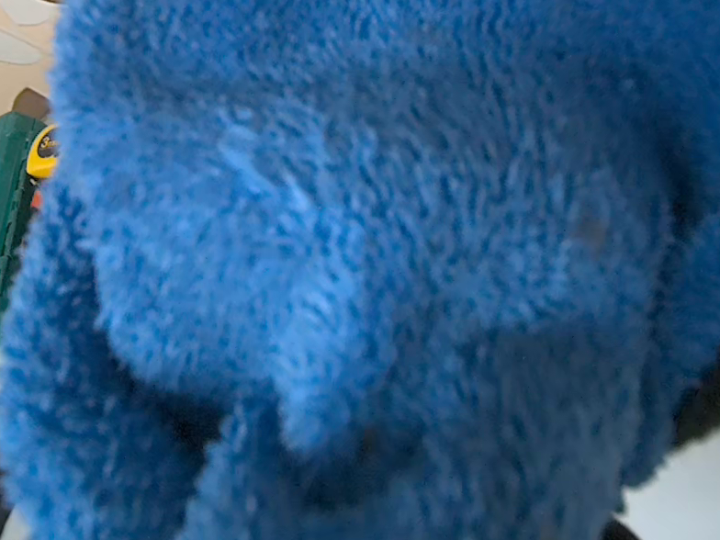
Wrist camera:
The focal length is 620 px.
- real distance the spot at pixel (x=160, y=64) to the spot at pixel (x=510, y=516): 5.5cm.
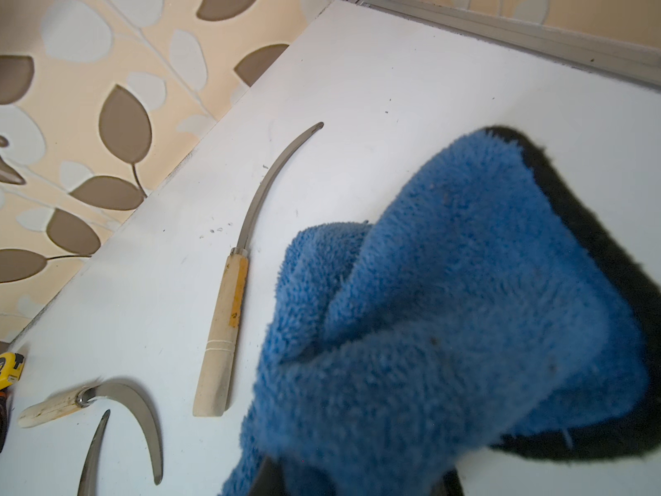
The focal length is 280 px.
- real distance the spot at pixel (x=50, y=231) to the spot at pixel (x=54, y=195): 7.1cm.
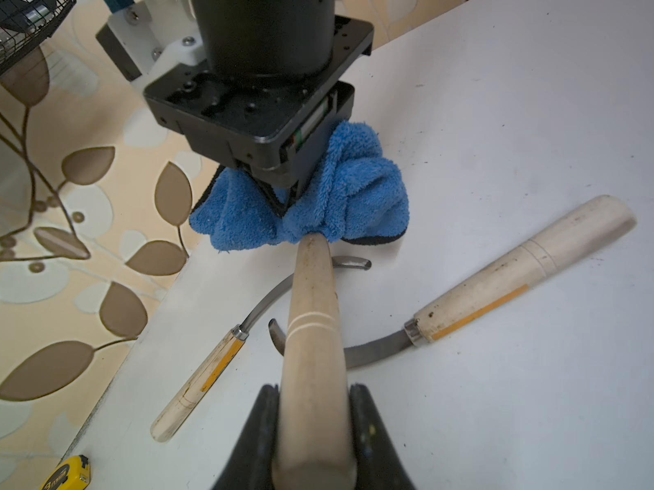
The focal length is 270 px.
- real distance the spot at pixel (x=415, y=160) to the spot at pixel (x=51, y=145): 53.8cm.
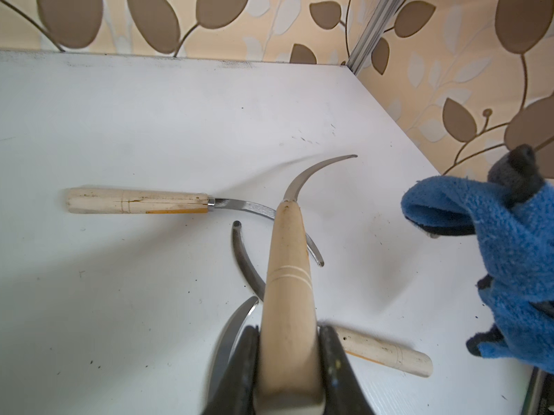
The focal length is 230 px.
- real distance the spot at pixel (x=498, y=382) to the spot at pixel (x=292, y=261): 39.9cm.
